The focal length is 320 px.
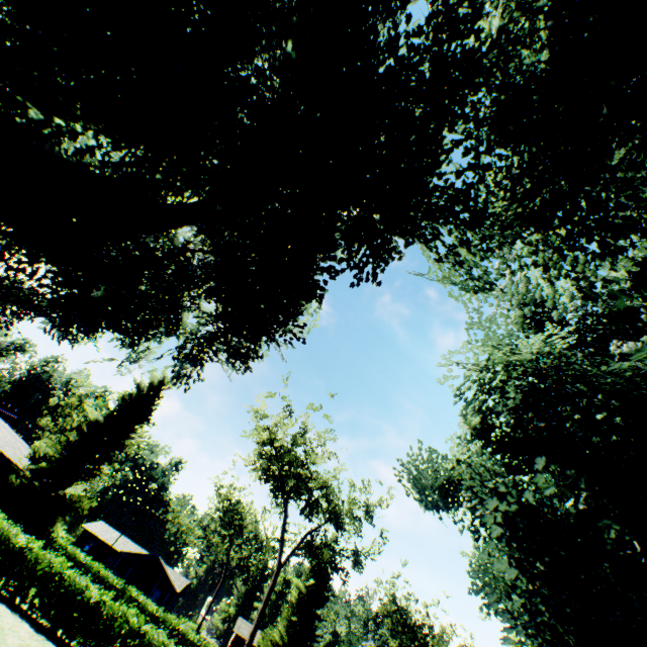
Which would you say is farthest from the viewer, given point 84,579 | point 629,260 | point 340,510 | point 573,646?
point 340,510

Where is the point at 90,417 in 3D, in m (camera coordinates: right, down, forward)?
(-24.94, 10.01, 34.62)

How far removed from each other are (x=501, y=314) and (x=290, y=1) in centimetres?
1965

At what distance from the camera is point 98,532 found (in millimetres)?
59094

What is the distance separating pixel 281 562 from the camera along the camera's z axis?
91.7 feet

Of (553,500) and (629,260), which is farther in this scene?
(629,260)

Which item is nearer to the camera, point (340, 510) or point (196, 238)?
point (196, 238)

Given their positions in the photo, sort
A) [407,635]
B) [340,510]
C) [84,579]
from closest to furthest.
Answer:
1. [84,579]
2. [340,510]
3. [407,635]

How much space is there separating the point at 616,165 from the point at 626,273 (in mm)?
7118

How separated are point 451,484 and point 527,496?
6375 mm

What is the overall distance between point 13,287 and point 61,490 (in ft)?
97.5

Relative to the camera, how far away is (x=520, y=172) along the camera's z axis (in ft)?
39.7

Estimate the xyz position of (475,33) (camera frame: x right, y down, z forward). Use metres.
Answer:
(4.65, -8.85, 9.88)

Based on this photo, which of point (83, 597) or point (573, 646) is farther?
point (83, 597)

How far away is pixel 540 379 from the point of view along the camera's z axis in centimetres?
1499

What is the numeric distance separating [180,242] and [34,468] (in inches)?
1136

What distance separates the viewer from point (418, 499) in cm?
2023

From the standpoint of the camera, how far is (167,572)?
53.4m

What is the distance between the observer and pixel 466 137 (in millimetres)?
8727

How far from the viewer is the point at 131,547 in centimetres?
6078

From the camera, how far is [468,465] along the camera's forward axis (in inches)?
710

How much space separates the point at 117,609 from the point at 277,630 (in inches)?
1053

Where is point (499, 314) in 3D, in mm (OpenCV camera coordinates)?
(11741, -572, 21531)
